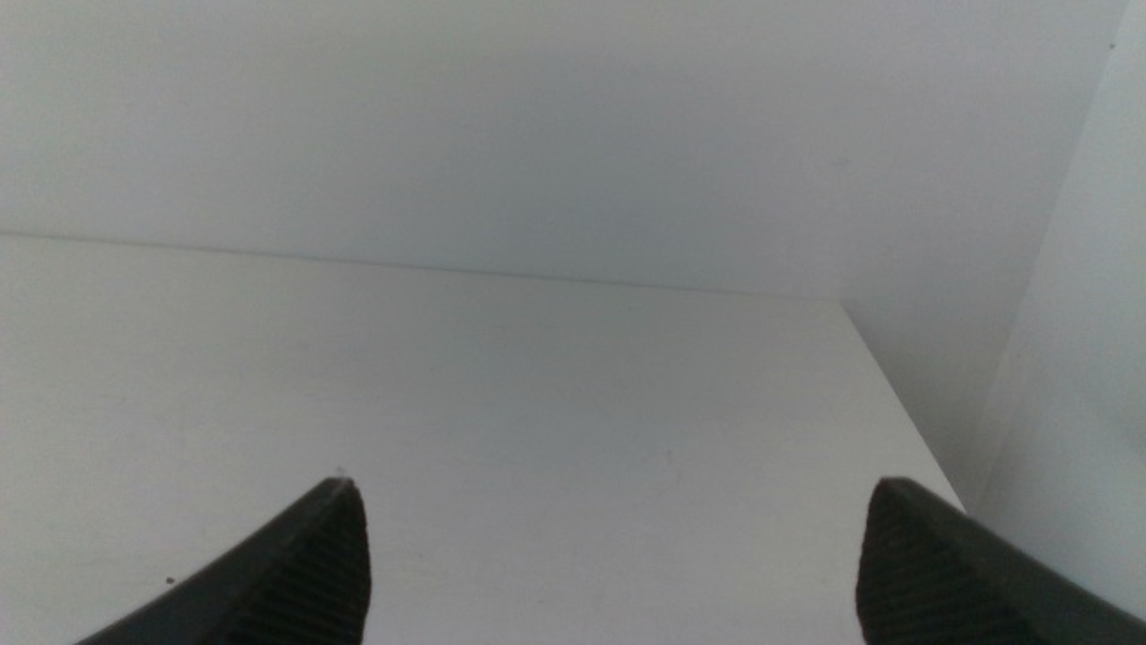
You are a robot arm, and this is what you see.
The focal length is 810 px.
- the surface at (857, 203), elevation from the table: 89 millimeters.
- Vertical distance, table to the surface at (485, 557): 0 millimeters.
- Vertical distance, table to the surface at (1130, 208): 131 millimeters.
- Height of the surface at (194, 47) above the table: 155 millimeters.
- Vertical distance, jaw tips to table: 184 millimeters.
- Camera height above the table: 266 millimeters.
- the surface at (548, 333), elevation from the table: 0 millimeters.
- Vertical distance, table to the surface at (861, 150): 130 millimeters.
